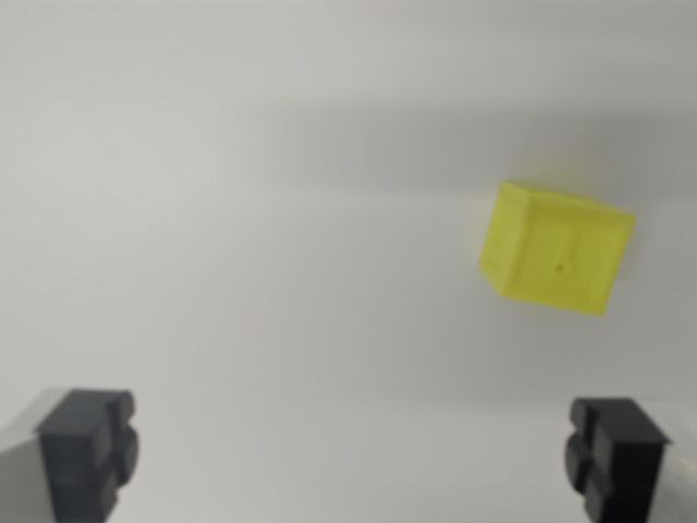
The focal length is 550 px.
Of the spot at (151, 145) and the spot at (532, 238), the spot at (532, 238) is higher.
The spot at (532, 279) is 2.0 inches above the table.
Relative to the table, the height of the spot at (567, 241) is 2.0 inches.
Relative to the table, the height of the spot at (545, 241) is 2.0 inches.
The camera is 12.5 inches above the table.
